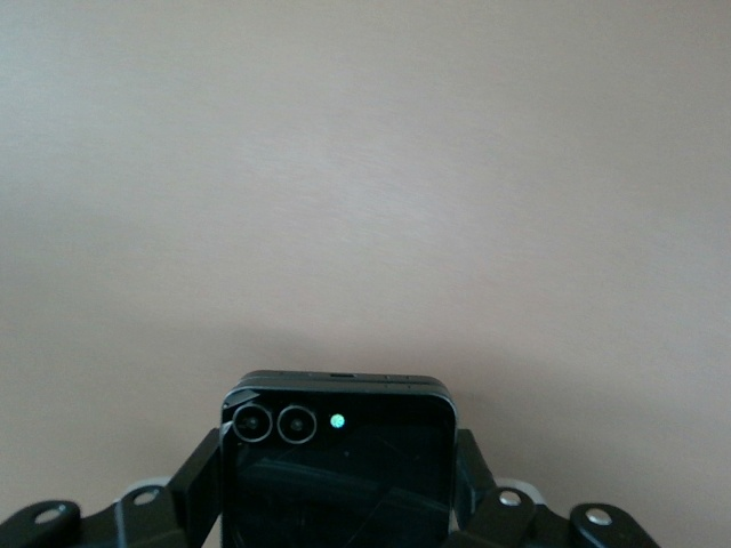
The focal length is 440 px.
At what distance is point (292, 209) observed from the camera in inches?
8.91

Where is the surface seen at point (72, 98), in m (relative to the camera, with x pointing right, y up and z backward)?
(-0.160, 0.097, -0.237)

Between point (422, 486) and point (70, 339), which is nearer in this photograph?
point (422, 486)

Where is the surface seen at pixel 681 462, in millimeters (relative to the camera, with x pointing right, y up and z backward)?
(150, -88, -210)

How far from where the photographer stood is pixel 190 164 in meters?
0.231

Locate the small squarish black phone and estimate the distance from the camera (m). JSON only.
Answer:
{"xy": [337, 440], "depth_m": 0.133}

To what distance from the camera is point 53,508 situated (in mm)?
106

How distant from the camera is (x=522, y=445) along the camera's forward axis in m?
0.217

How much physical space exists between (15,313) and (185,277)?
0.326 ft

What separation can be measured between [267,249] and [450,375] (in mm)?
112

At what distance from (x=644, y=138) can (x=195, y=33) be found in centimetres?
23.3

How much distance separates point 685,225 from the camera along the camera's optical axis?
0.210 meters

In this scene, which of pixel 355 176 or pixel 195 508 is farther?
pixel 355 176

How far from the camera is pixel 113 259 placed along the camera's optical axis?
23.5 cm

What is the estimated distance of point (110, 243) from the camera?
0.771ft

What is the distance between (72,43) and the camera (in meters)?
0.236

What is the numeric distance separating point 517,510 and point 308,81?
20.8cm
